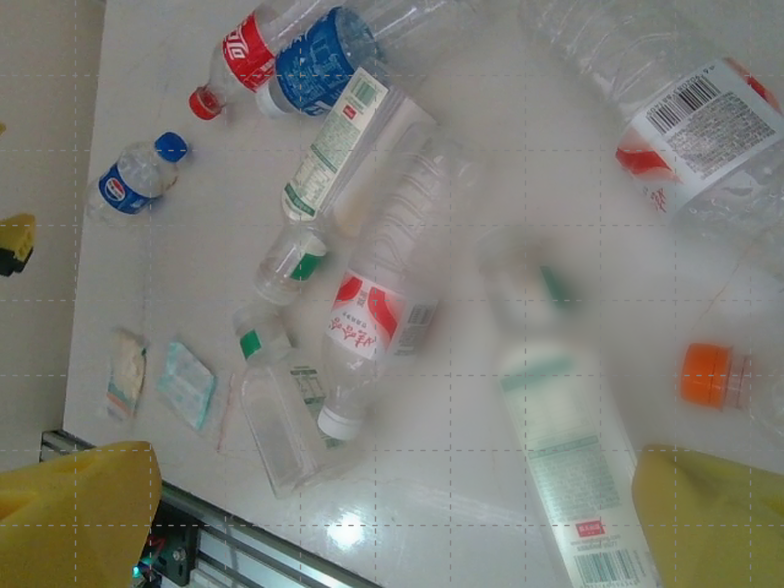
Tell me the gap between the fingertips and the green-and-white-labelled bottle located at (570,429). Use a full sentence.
The straight-line distance between the gripper tips and the green-and-white-labelled bottle located at (570,429) is 0.169 meters.
